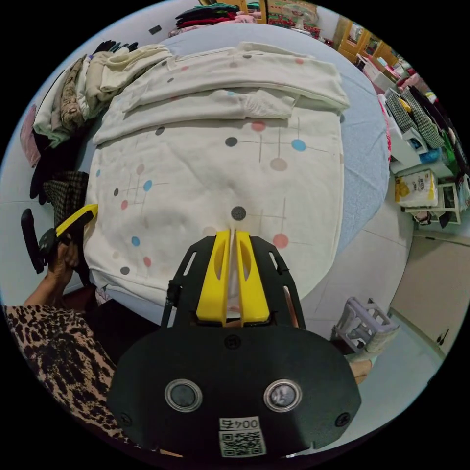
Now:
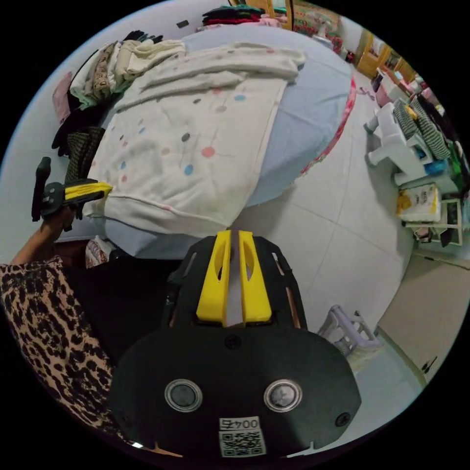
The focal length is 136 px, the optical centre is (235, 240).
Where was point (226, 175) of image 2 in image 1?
[305, 268]
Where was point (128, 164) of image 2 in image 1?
[143, 239]
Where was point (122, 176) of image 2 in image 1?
[139, 255]
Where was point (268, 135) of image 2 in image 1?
[342, 209]
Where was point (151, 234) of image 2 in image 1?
hidden
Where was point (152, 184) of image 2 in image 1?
hidden
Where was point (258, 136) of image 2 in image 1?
[333, 212]
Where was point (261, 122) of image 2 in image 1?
[333, 189]
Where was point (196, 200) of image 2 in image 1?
hidden
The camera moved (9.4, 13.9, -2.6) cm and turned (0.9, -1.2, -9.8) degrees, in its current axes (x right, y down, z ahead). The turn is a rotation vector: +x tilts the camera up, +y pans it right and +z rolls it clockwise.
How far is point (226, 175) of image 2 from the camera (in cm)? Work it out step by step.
In image 1: (305, 268)
Lens distortion: too large to triangulate
Depth ≈ 17.6 cm
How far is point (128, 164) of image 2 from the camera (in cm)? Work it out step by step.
In image 1: (143, 239)
Lens distortion: too large to triangulate
Depth ≈ 21.2 cm
